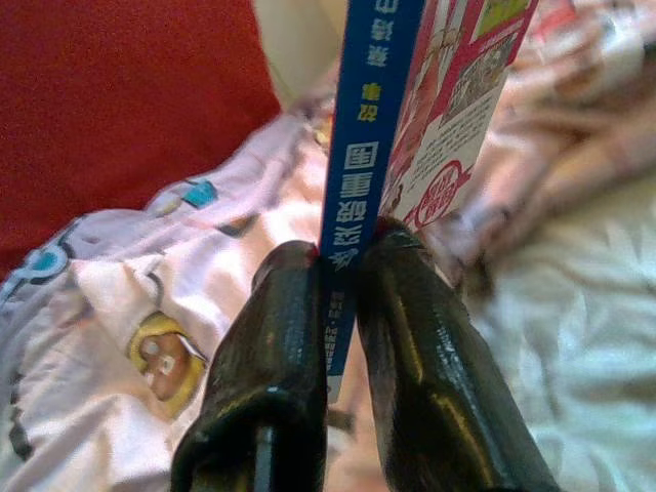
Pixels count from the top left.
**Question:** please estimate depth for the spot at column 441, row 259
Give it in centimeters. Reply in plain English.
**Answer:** Relative to the camera, the spot at column 441, row 259 sits at a depth of 21.3 centimeters.

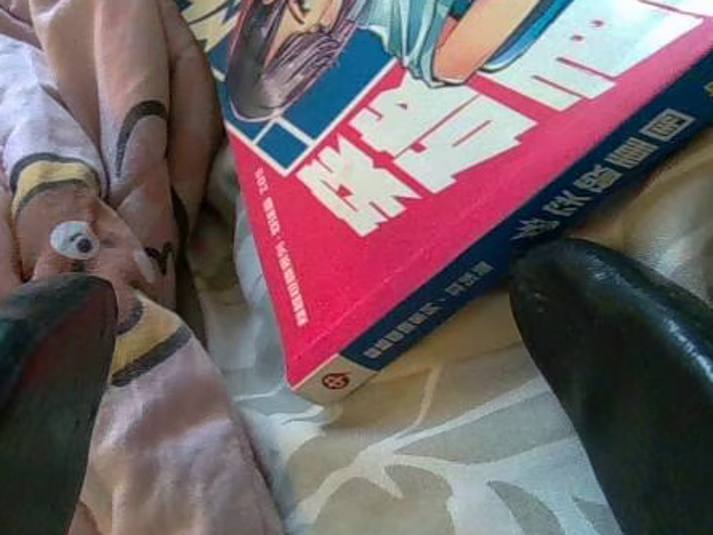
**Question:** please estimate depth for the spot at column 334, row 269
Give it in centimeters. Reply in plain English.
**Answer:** Relative to the camera, the spot at column 334, row 269 sits at a depth of 15.8 centimeters.

